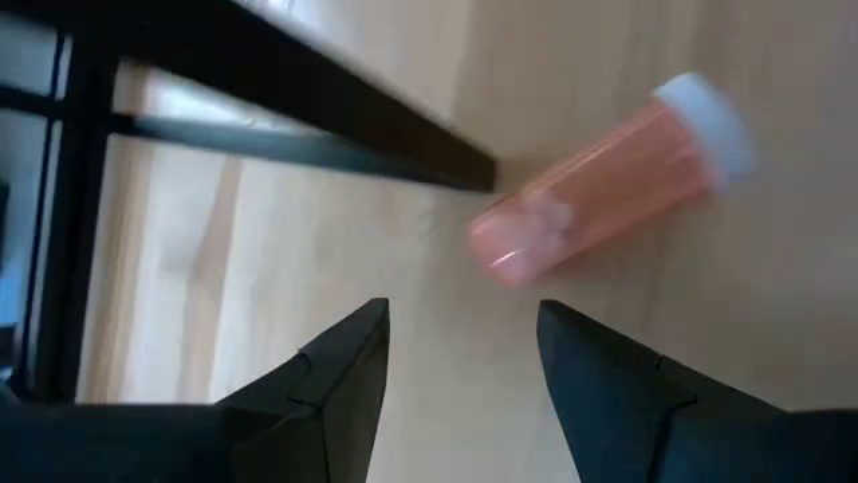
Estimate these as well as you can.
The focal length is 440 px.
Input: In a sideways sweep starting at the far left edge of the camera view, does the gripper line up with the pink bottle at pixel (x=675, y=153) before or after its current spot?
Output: after
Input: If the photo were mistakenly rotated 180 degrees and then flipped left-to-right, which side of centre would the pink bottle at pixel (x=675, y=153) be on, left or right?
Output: right
